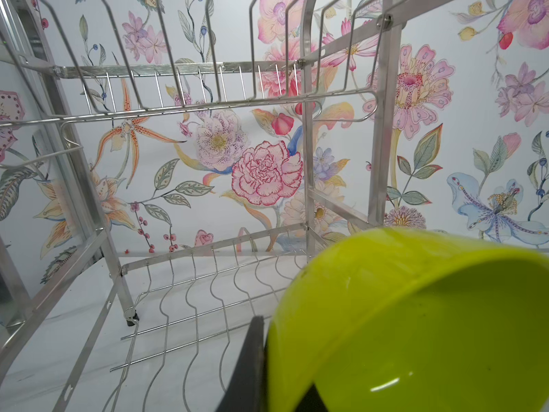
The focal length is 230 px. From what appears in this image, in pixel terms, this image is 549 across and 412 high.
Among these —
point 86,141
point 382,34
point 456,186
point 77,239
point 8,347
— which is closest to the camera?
point 8,347

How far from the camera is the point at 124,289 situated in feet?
1.096

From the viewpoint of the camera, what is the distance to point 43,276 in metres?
0.480

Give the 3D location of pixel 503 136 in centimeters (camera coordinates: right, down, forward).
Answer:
(42.4, -12.0, 43.1)

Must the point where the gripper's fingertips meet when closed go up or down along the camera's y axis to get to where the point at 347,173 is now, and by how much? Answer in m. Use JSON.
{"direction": "up", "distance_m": 0.113}

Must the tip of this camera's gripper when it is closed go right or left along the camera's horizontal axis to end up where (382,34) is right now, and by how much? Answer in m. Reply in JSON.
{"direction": "right", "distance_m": 0.095}

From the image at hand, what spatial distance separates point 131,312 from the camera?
0.350 meters

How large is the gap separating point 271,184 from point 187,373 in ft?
1.106

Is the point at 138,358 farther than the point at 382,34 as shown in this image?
Yes

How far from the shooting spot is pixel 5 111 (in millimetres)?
419

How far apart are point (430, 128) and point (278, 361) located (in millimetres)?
509

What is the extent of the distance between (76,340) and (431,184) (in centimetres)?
66.4

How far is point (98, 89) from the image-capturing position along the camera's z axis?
46.7cm

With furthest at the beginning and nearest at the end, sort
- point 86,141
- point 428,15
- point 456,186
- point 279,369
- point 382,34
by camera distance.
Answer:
point 86,141, point 456,186, point 428,15, point 382,34, point 279,369

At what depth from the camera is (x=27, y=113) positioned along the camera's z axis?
45.2 centimetres

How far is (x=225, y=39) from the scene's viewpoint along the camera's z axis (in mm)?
421

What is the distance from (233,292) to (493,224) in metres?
0.540

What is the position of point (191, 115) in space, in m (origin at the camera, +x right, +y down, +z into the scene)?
(-0.172, -0.176, 0.472)

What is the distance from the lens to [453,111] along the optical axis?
16.77 inches

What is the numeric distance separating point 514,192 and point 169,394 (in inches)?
26.07

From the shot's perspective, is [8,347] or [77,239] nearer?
[8,347]

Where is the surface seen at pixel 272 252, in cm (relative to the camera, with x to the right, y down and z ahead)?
(-0.6, 10.1, 54.8)

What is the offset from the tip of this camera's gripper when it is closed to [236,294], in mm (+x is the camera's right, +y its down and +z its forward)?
(-62, 92, 302)

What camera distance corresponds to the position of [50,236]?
0.494 metres

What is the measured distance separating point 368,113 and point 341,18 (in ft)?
0.518

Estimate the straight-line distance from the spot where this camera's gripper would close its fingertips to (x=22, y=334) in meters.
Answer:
0.190

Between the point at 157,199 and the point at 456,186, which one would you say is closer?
the point at 456,186
